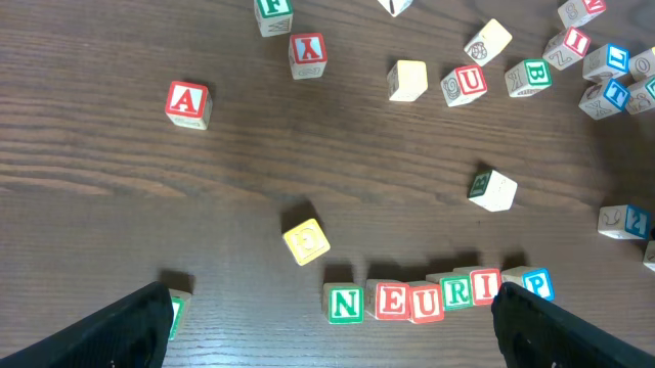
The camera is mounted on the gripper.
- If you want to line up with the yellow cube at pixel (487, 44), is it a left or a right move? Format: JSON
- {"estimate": "right"}
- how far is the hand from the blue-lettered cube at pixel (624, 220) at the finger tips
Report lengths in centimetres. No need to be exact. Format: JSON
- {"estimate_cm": 40}
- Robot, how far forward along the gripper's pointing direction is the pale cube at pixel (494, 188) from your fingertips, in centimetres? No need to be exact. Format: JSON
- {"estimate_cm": 21}
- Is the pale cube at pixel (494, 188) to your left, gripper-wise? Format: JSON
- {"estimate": false}
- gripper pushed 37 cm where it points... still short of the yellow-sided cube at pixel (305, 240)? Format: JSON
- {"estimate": false}
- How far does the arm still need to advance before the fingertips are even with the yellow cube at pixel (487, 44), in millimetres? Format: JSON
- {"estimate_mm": 308}
